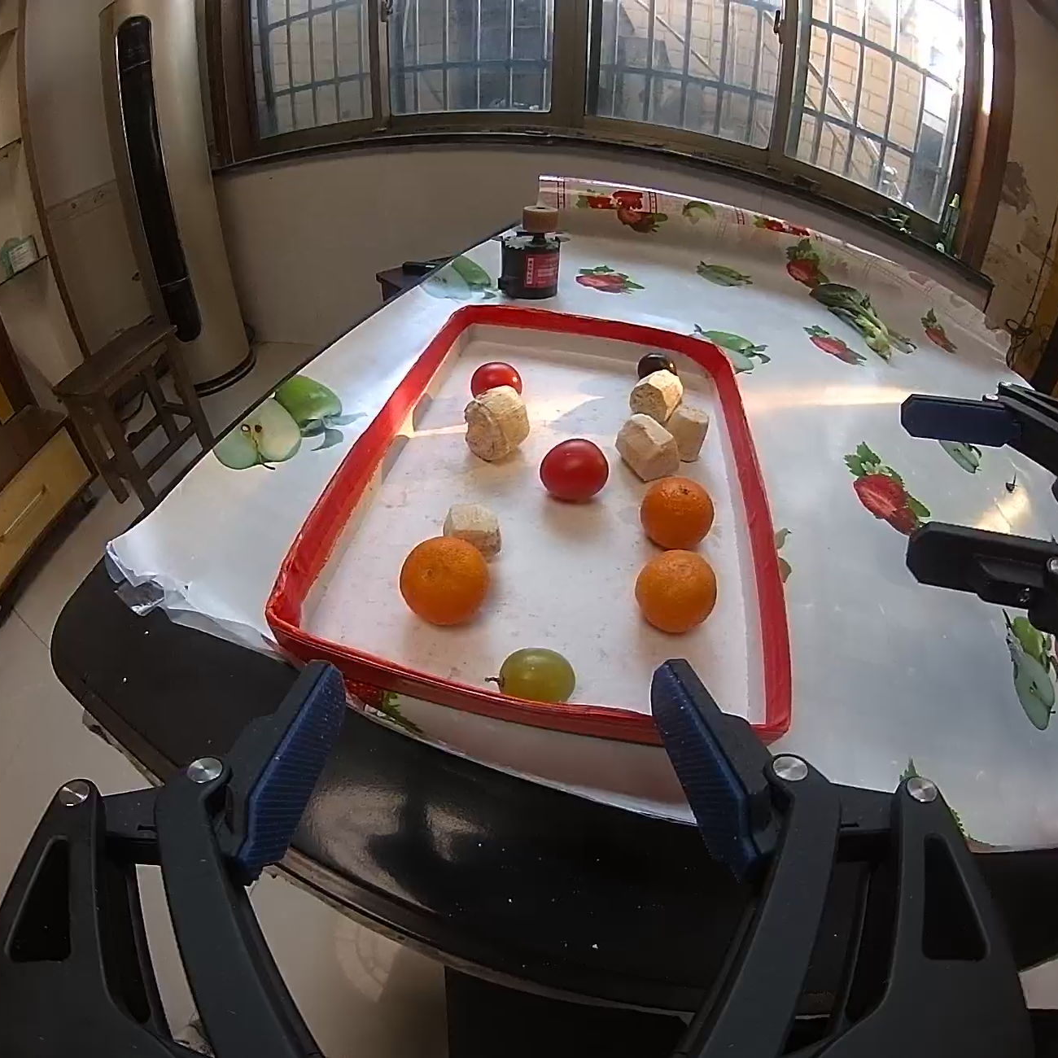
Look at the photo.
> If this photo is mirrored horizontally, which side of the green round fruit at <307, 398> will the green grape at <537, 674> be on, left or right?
Left.
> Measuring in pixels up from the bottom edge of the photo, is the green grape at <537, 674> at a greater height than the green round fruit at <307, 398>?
No.
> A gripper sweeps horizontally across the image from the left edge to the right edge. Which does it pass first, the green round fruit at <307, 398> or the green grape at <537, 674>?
The green round fruit.
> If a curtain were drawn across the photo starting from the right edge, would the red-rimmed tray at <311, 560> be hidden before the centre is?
No.
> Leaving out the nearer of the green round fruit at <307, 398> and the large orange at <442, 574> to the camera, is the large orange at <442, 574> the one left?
No.
